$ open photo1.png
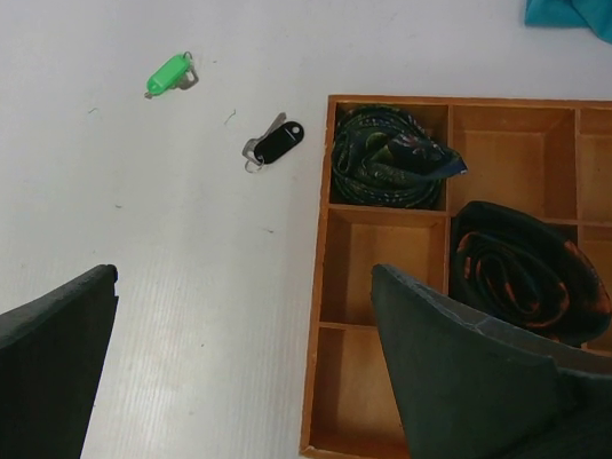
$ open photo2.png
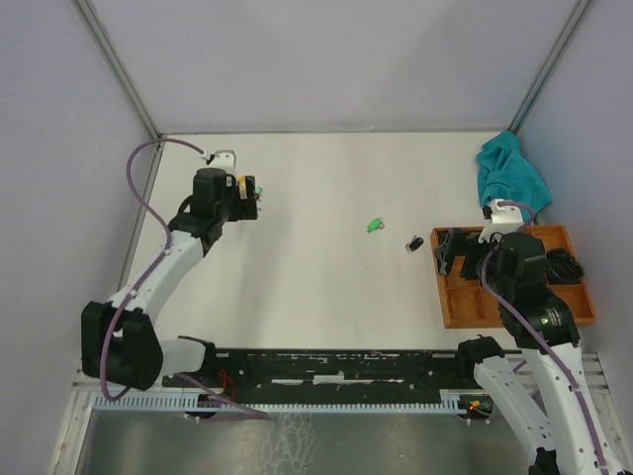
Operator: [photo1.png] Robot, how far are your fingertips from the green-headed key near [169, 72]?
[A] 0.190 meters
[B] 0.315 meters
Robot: [B]
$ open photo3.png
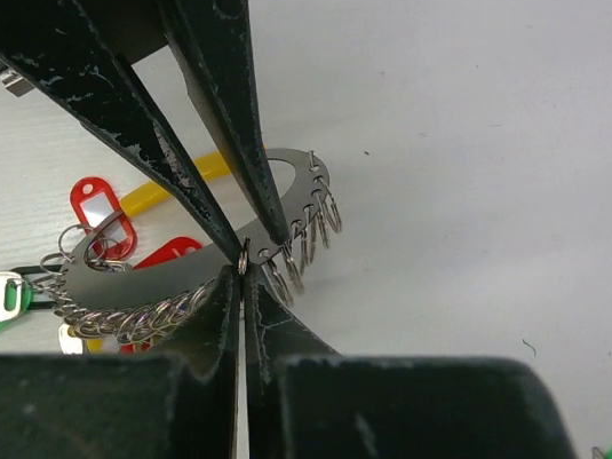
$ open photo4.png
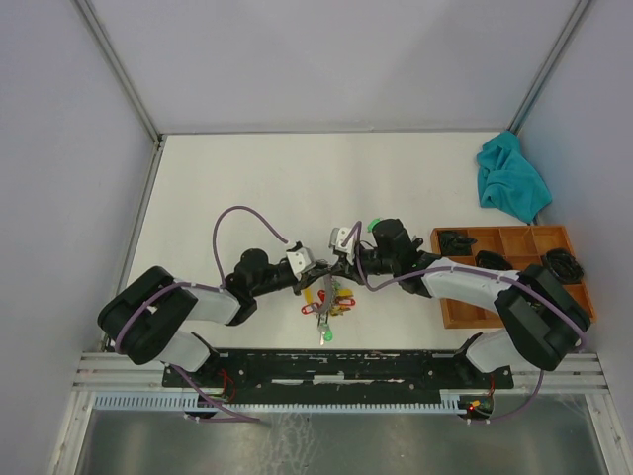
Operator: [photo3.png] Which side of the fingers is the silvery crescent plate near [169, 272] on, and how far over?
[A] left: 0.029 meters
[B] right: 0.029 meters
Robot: [A]
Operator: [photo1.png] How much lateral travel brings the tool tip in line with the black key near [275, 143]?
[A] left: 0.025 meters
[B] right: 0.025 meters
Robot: [B]
